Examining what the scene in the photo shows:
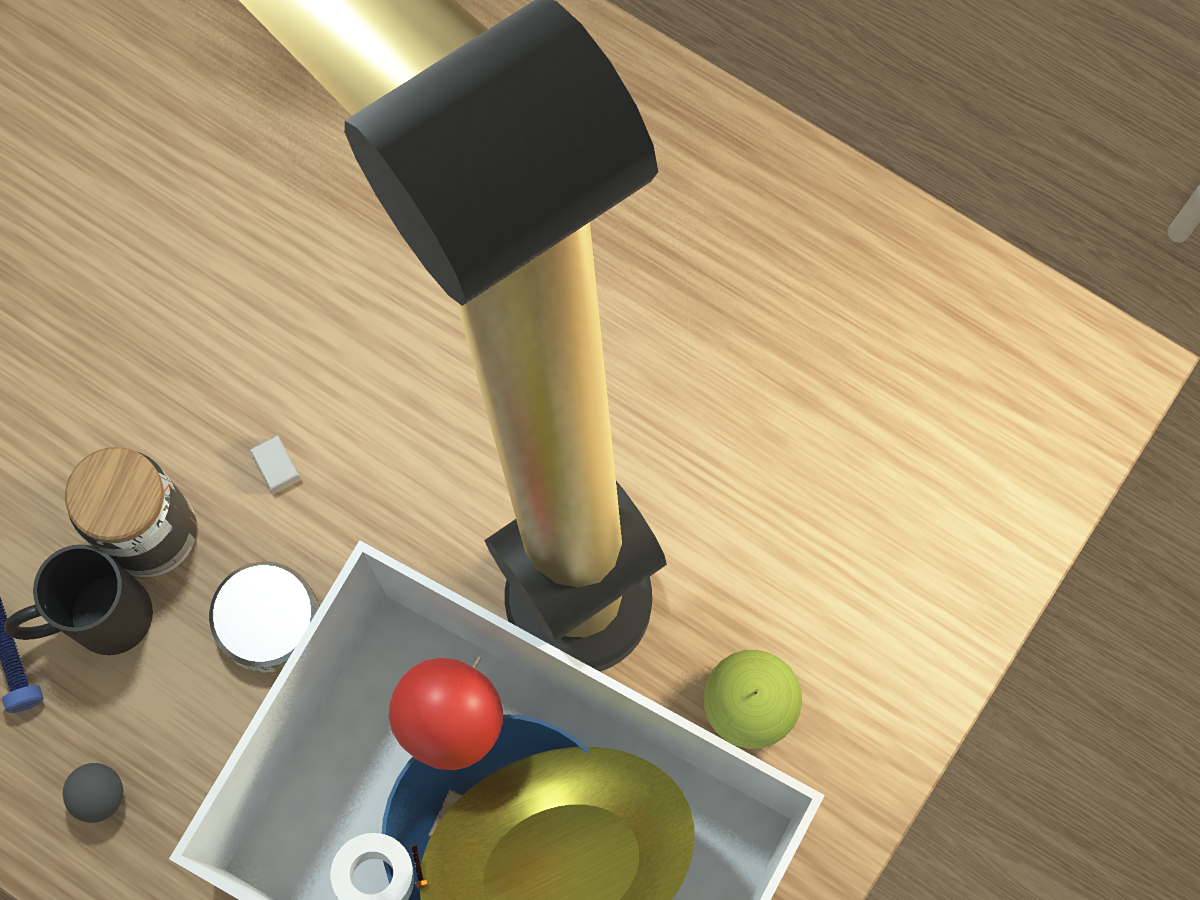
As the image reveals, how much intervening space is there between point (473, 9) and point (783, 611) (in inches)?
23.42

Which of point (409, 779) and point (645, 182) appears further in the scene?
point (409, 779)

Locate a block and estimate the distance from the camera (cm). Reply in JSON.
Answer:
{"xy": [275, 464], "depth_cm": 162.9}

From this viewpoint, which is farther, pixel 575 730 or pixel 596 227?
pixel 596 227

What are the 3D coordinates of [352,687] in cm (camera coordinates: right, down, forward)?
(-19.7, 18.9, 159.6)

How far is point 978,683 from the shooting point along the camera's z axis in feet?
5.246

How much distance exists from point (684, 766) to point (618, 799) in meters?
0.113

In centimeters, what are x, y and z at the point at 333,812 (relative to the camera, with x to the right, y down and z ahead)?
(-20.9, 28.4, 157.0)

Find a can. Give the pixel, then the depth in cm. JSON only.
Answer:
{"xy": [261, 615], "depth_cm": 157.9}

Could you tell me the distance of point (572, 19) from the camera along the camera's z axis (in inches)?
31.62

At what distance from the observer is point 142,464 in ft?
4.968

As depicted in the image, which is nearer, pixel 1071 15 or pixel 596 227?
pixel 596 227

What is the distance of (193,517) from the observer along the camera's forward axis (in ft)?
5.311

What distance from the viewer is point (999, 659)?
1604 millimetres

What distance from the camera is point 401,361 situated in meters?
1.671

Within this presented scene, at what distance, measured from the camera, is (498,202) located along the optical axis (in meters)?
0.792

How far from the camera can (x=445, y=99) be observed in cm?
79.4

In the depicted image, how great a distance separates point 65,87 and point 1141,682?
1.449 meters

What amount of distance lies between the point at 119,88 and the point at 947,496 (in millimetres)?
791
